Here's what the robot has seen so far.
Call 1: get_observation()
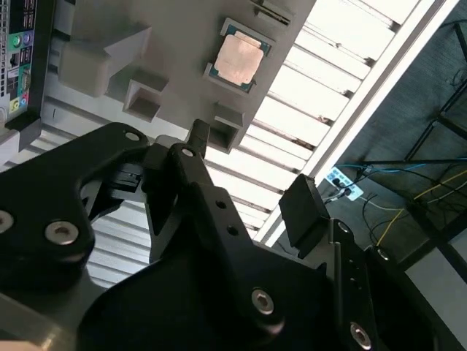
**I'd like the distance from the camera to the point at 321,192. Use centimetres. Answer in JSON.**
{"value_cm": 144.3}

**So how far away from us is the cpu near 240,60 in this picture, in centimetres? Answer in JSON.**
{"value_cm": 30.0}

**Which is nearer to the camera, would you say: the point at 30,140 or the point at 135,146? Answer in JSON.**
{"value": "point at 135,146"}

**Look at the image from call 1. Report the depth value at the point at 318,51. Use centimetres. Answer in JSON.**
{"value_cm": 31.6}

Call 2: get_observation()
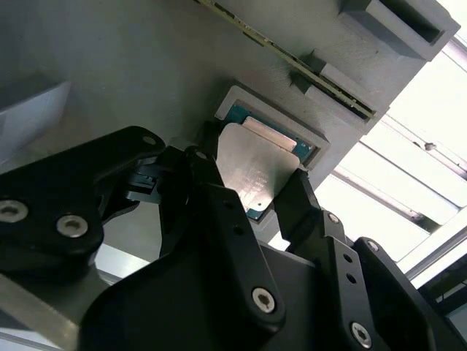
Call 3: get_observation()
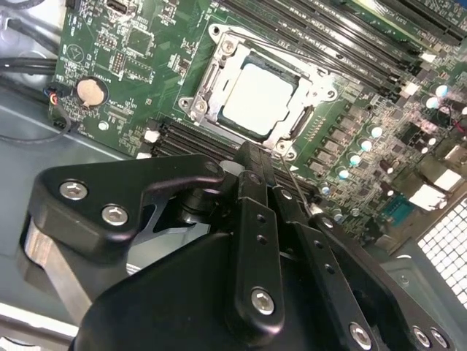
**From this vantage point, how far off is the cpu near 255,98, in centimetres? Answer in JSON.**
{"value_cm": 21.1}

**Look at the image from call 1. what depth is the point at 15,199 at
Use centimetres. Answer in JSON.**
{"value_cm": 6.1}

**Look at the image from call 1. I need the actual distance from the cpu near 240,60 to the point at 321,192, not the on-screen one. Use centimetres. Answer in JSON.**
{"value_cm": 124.2}

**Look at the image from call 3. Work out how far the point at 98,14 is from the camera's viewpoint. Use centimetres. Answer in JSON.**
{"value_cm": 19.6}

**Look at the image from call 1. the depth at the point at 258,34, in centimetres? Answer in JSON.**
{"value_cm": 29.0}

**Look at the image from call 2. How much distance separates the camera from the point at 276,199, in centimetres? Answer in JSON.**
{"value_cm": 15.2}

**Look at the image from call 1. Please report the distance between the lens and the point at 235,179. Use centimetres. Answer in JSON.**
{"value_cm": 40.7}

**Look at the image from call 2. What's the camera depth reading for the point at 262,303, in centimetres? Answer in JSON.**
{"value_cm": 6.1}

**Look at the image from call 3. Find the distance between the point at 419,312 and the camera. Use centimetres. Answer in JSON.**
{"value_cm": 8.6}

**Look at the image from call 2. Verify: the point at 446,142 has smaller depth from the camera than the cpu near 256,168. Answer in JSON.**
{"value": false}

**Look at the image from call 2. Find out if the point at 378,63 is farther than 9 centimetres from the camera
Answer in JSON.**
{"value": true}

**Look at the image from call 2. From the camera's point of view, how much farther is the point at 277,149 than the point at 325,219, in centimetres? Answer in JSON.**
{"value_cm": 2.4}

